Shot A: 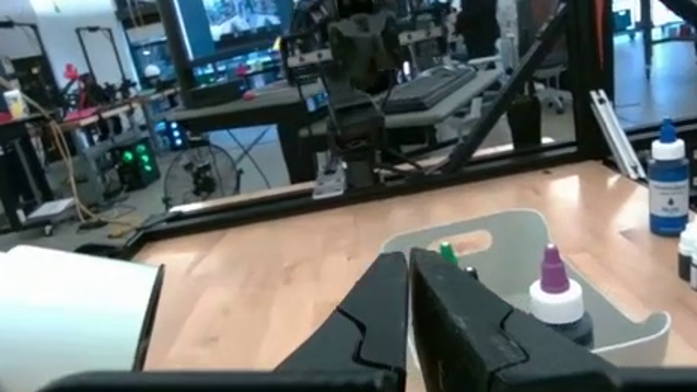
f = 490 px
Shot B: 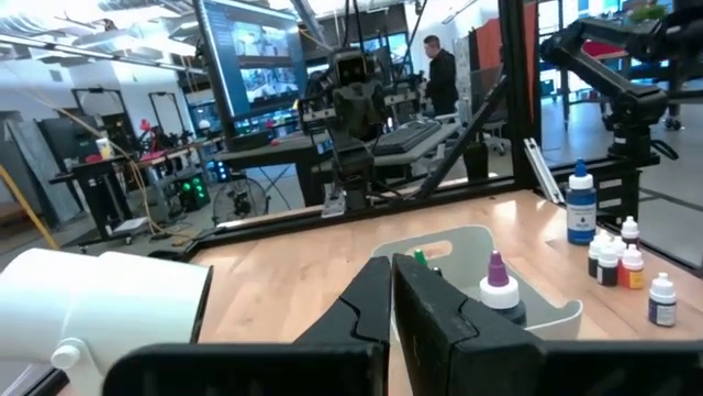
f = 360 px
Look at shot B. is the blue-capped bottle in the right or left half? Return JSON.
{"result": "right"}
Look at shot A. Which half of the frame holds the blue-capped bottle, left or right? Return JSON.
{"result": "right"}
